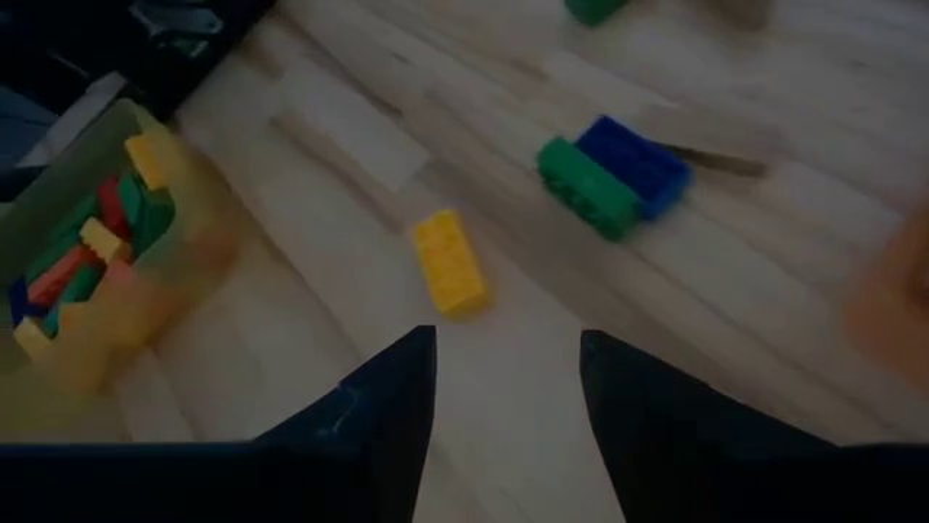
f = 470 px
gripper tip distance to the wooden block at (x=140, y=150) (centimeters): 44.0
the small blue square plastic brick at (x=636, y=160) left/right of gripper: right
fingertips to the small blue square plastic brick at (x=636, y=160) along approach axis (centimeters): 17.2
